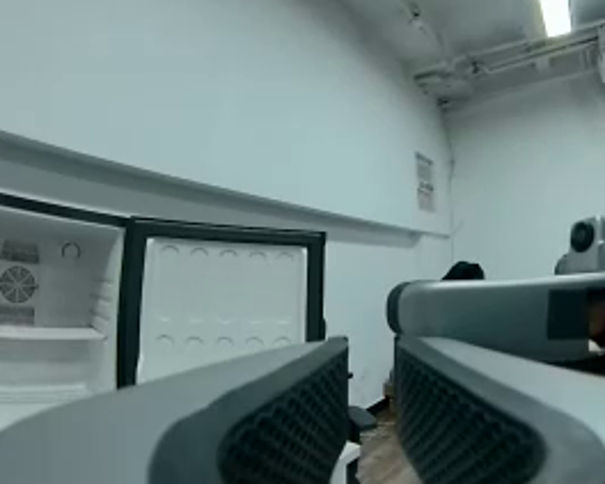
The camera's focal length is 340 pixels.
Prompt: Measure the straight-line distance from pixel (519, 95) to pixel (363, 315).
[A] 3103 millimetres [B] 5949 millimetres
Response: A

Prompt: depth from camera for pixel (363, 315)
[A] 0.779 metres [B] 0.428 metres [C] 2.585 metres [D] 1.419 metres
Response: C

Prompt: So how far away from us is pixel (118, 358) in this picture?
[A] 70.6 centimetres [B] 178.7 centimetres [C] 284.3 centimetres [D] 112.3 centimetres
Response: A

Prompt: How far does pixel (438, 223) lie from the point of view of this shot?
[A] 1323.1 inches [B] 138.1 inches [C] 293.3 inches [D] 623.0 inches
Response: B

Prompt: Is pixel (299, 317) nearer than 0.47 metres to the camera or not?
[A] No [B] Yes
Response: A

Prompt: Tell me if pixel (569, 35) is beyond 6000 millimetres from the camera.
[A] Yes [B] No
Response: B

